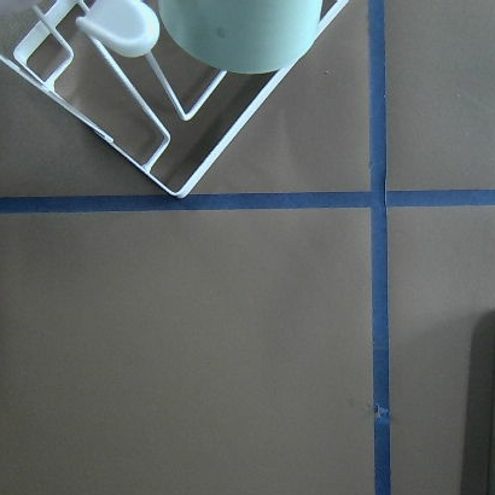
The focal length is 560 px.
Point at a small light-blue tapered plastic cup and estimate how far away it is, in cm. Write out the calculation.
Location: (250, 36)
Endpoints: (172, 36), (315, 36)
Size in pixels = 315 - 172 = 143 px
Actual size ≈ 6.4 cm
Depth = focal length * actual size / size in pixels = 560 * 6.4 / 143 = 25.1 cm
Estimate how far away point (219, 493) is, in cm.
34.9
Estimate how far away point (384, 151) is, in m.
0.345
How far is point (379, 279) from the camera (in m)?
0.347
